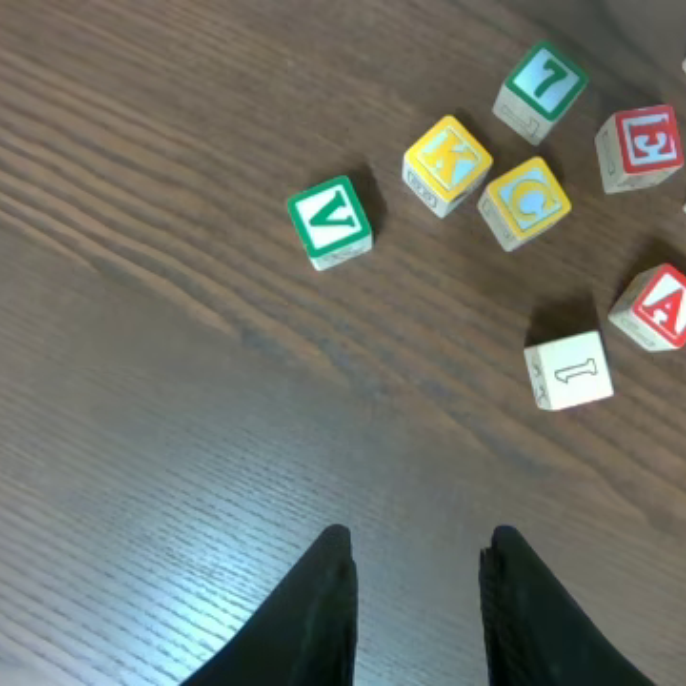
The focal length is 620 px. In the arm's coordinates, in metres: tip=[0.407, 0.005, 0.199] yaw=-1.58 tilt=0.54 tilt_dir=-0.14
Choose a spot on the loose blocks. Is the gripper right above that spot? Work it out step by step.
Loose blocks: at (664, 307)
Where the gripper would land: (377, 448)
Offset right in the picture ≈ 0.128 m
Offset up in the picture ≈ 0.067 m
Picture right, in the arm's axes = (cos(yaw), sin(yaw)) = (cos(-1.58), sin(-1.58)) = (-0.009, -1.000)
Picture up, in the arm's axes = (-sin(yaw), cos(yaw)) = (1.000, -0.009)
Move = offset right × picture right + offset up × picture up = 0.128 × (-0.009, -1.000) + 0.067 × (1.000, -0.009) = (0.066, -0.129) m
Goal = tip + move = (0.407, 0.005) + (0.066, -0.129) = (0.473, -0.124) m
Length of the move = √(0.066² + (-0.129)²) = 0.145 m
Lined up (within 0.02 m)? 0.145 ≥ 0.02, so no
